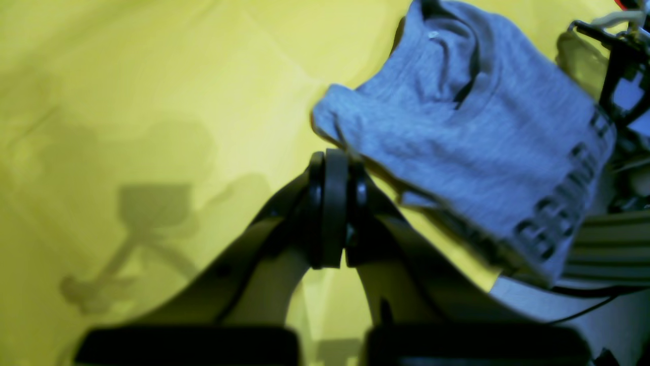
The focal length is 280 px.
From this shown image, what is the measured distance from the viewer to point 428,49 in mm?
284

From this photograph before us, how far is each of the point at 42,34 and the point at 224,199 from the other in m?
0.18

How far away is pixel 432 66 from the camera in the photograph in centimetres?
28.2

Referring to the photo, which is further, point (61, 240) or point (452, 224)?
point (452, 224)

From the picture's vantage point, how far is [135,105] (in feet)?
0.67

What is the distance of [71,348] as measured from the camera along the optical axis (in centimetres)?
17.4

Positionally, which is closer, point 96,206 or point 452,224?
point 96,206

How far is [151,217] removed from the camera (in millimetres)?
197

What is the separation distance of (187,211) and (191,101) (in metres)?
0.09

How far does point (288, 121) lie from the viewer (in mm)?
236

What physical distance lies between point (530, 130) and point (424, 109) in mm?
94

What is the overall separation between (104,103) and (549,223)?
14.12 inches

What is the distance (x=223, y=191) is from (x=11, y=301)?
5.72 inches

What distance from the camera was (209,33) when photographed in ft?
0.75

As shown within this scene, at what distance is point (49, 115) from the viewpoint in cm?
19.0

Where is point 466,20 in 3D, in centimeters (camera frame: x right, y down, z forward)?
(13.5, -16.4, 27.1)

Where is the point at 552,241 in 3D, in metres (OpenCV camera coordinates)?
(0.181, 0.045, 0.222)

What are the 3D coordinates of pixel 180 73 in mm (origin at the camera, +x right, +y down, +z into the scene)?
(-119, -89, 218)

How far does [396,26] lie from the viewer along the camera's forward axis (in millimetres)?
289

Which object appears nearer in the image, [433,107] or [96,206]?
[96,206]

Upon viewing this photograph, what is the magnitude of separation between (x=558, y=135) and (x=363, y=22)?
21.3cm
